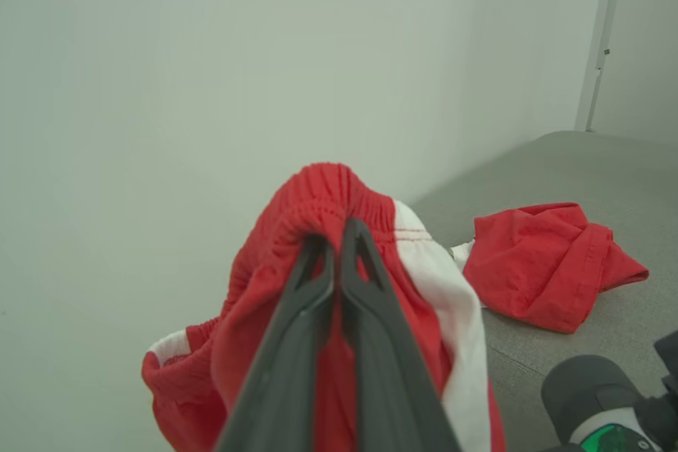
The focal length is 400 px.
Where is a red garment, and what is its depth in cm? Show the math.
Location: (548, 258)
Endpoints: (509, 210), (587, 316)
Apparent size = sqrt((587 - 509)**2 + (316 - 210)**2) = 132 px
Physical size ~ 15.5 cm
Depth = focal length * physical size / apparent size = 400 * 15.5 / 132 = 47.0 cm
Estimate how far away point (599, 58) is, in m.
1.298
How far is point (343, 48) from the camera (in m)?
0.615
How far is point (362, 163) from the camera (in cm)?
73.7
